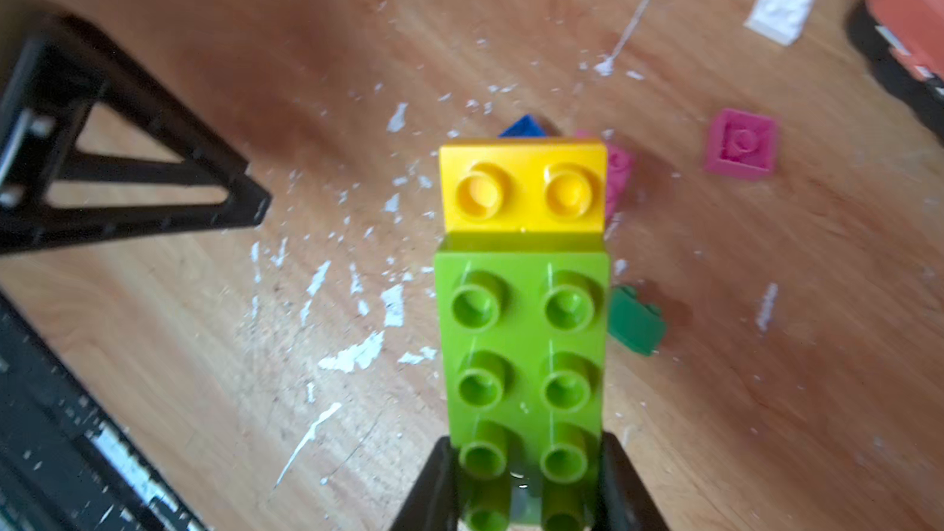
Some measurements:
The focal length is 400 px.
Prompt: Turn the image upside down: which of the green brick at (521,287) or the yellow brick at (517,184) would now appear lower?
(1) the yellow brick (2) the green brick
Response: 1

Prompt: If rows were numbered upward starting from the bottom edge, which of the yellow brick at (517,184) or the green brick at (521,287) would be in a higher-numbered row?
(1) the green brick (2) the yellow brick
Response: 2

